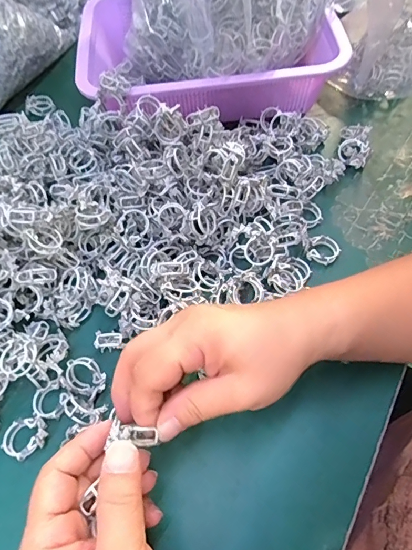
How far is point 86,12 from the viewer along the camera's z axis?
1.417ft

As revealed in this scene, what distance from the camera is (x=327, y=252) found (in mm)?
351

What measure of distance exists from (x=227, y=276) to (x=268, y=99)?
0.647 feet

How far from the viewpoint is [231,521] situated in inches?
10.13

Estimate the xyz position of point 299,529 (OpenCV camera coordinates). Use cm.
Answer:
(6.0, 16.2, 25.3)

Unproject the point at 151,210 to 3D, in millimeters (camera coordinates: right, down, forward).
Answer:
(-46, -54, 333)

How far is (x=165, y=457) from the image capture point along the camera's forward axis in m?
0.279

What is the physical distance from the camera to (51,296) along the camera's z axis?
0.322 m

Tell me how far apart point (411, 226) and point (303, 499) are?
0.247 m

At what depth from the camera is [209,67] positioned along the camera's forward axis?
381 mm

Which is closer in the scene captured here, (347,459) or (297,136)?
(347,459)

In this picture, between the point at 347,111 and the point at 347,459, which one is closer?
the point at 347,459

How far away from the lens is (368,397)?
0.938 feet

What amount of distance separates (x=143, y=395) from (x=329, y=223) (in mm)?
243

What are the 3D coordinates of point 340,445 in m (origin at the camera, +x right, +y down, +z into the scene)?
(0.093, 0.118, 0.274)

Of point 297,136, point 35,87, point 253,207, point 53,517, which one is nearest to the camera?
point 53,517

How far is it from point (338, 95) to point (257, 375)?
374 mm

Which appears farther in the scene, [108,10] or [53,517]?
[108,10]

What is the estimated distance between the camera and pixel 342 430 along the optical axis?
0.278m

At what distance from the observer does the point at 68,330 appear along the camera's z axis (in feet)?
1.069

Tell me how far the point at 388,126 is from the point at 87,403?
1.307ft

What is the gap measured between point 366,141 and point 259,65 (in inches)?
4.98

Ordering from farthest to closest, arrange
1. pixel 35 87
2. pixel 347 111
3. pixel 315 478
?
pixel 35 87, pixel 347 111, pixel 315 478
